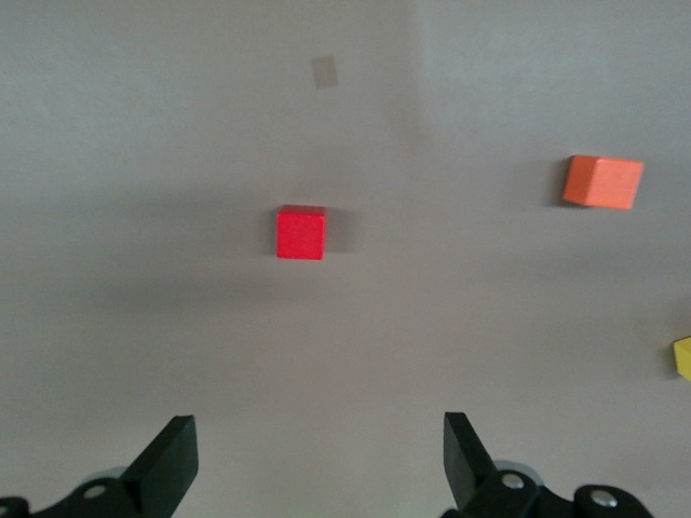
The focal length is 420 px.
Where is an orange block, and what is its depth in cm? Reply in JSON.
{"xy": [600, 180], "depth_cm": 42.1}
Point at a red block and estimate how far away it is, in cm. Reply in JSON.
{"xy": [300, 223], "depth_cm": 42.9}
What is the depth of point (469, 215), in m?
0.47
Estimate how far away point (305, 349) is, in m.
0.52
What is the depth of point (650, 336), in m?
0.53
